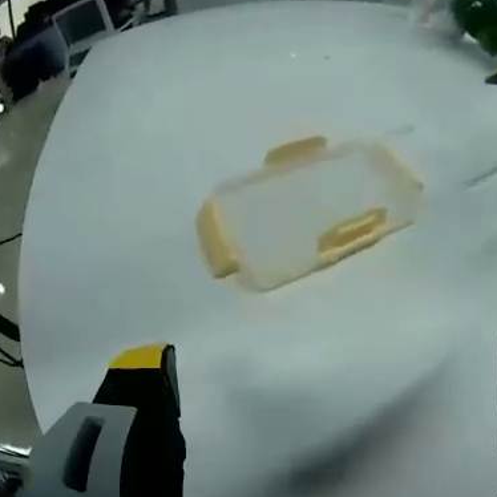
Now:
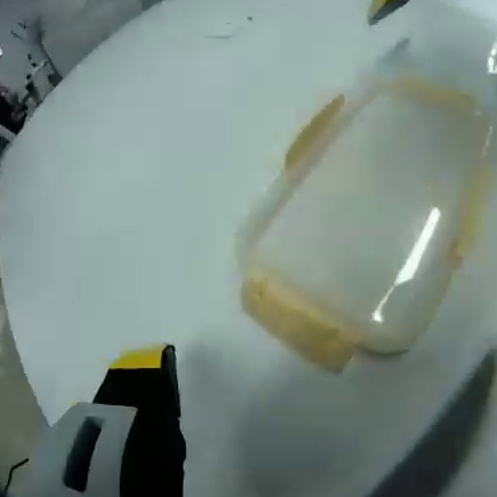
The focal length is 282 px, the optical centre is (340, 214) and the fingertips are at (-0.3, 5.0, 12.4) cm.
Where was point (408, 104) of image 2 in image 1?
[371, 167]
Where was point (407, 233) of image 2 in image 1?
[305, 232]
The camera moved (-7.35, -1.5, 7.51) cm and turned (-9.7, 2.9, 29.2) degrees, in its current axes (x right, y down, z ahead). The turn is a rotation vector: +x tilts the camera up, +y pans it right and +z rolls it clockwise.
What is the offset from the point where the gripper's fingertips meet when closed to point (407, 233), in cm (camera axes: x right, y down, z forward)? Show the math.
Match in image 1: (305, 232)
Lens distortion: small
With the camera's turn undone = (305, 232) rotated by (9.7, -2.9, -29.2) degrees = (292, 205)
Parallax in x = 292 - 407 = -115 px
Pixels from centre = 292 - 340 = -48 px
Depth = (focal length · move right - pixels from centre · move ahead) / parallax = (282 · (-7.35) - (-48) · 7.51) / (-115) = (-2072.7 - (-360.48)) / (-115) = -1712.22 / (-115) = 14.9 cm
Right of the camera = (x - centre x) · depth / focal length = (407 - 340) · 14.9 / 282 = 3.5 cm
Down from the camera = (y - centre y) · depth / focal length = (233 - 214) · 14.9 / 282 = 1.0 cm
From the fingertips = (right, down, depth) - fingertips = (3.5, 1.0, 14.9) - (-0.3, 5.0, 12.4) = (3.8, -4.0, 2.5) cm
Would closing now pinch that exact spot? no
